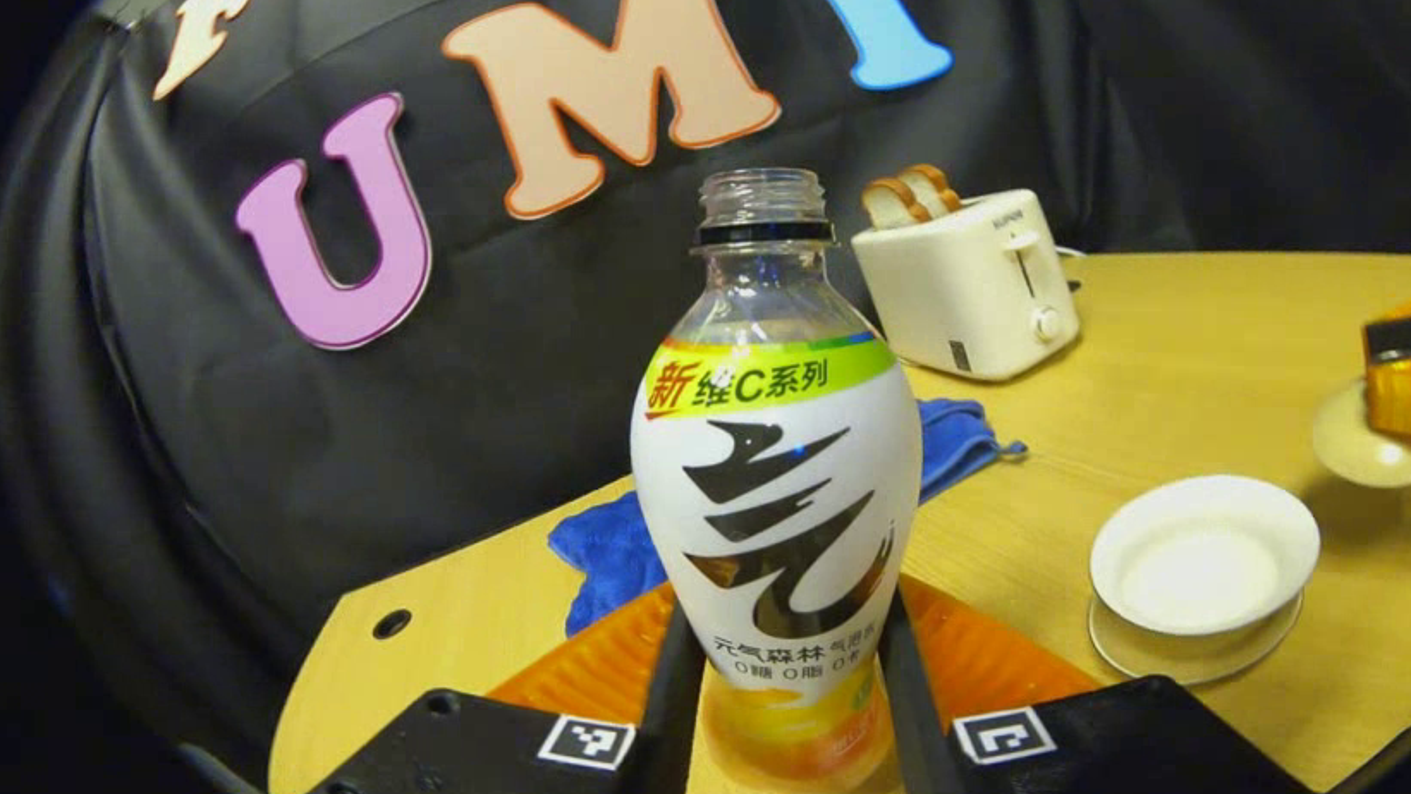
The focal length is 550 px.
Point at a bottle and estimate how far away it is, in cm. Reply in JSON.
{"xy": [770, 413], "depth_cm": 7.8}
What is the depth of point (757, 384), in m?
0.079
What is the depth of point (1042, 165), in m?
0.768
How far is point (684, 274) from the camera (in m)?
0.663
